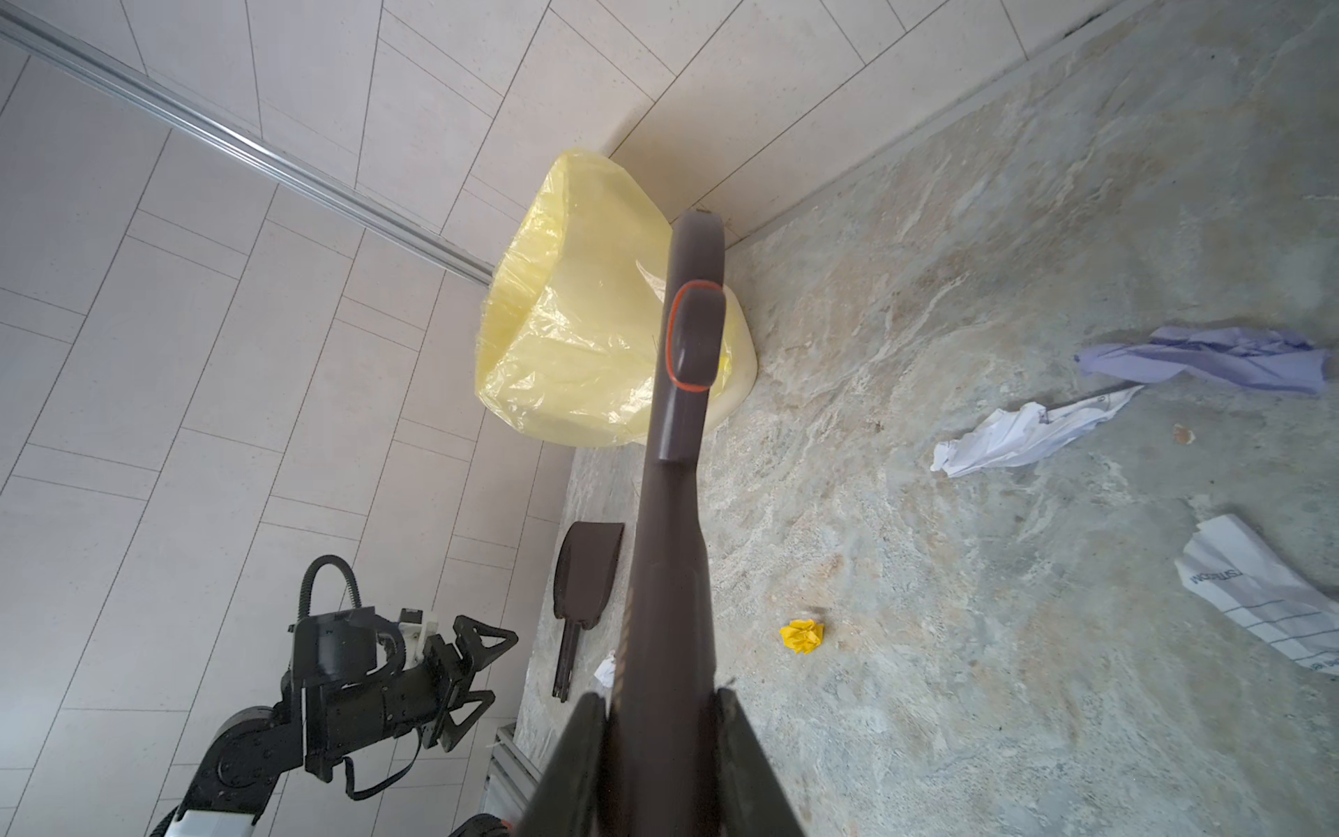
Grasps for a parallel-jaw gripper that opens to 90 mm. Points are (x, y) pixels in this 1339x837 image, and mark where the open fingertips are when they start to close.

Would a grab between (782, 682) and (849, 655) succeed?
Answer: No

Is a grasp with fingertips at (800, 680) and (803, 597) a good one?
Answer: Yes

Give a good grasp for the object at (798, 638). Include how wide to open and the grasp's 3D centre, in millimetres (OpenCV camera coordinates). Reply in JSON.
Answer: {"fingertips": [[799, 610], [814, 668]], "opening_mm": 45, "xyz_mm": [138, 149, 402]}

